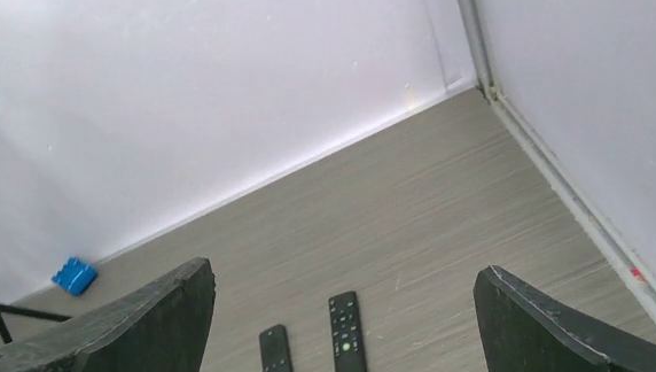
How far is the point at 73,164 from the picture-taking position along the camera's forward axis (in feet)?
2.85

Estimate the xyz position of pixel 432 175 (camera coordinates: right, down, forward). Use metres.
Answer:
(0.161, -0.016, 0.752)

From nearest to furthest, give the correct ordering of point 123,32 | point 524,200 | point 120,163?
point 524,200, point 123,32, point 120,163

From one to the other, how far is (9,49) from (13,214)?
31.7 centimetres

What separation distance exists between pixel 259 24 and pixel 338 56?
13.6 cm

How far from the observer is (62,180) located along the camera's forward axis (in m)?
0.89

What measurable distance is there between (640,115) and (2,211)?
98.9 cm

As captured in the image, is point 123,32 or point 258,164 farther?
point 258,164

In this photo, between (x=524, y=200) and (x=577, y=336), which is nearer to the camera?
(x=577, y=336)

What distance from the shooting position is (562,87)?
56.6 cm

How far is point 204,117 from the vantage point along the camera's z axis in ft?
2.80

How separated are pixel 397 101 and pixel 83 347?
2.774 feet

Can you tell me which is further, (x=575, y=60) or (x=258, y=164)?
(x=258, y=164)

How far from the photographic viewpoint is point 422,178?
0.76 meters

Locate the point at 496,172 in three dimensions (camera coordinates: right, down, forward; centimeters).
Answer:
(24.2, -1.9, 70.1)

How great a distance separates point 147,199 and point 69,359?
90.8 centimetres

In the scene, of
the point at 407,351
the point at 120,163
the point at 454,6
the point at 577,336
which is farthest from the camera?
the point at 120,163

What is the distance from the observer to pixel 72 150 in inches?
33.58

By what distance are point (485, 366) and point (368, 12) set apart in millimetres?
548

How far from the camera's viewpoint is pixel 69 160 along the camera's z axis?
86.4cm

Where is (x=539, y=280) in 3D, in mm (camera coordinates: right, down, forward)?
(249, 111, 563)

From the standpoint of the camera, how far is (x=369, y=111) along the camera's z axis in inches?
35.27

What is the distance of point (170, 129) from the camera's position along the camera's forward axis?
856mm
